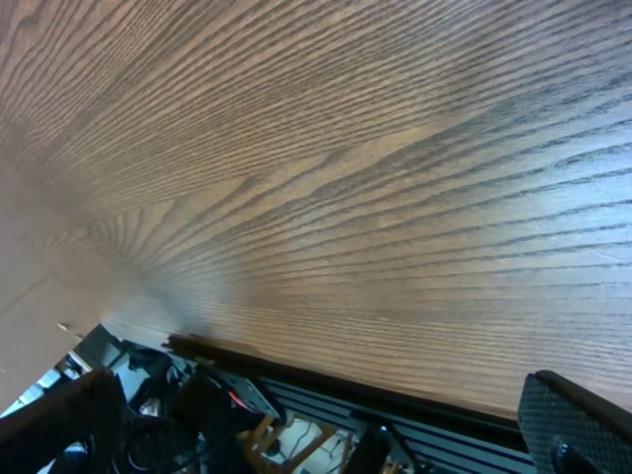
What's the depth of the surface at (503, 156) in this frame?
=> around 6.3 inches
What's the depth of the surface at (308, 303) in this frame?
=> around 12.8 inches
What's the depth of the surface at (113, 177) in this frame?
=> around 15.0 inches
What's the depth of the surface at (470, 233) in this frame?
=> around 7.6 inches
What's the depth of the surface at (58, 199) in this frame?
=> around 20.7 inches
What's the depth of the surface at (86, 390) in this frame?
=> around 3.2 inches
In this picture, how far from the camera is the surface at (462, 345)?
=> around 9.8 inches
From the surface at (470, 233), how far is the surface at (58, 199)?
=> around 20.1 inches
